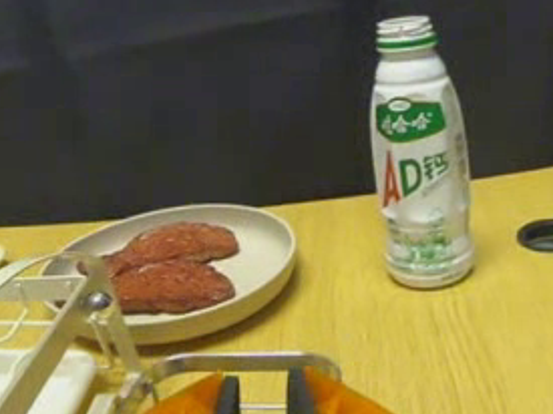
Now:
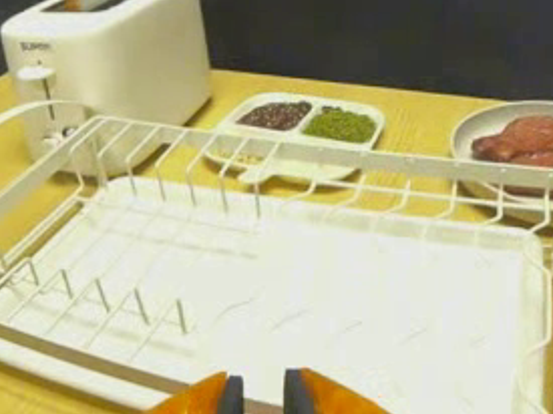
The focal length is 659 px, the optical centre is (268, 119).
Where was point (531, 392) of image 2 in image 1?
out of view
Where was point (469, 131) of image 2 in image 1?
[81, 252]
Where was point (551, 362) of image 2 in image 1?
out of view
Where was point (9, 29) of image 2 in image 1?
out of view
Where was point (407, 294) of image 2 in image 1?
out of view
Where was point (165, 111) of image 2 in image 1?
out of view
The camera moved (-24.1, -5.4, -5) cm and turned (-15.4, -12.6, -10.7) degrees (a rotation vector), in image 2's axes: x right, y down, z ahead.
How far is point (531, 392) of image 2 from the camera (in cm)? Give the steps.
Same point in image 1: out of view, so can't triangulate
Depth ≈ 32.2 cm
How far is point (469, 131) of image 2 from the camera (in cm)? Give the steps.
Same point in image 1: (81, 252)
Lens distortion: too large to triangulate
Depth ≈ 62.1 cm
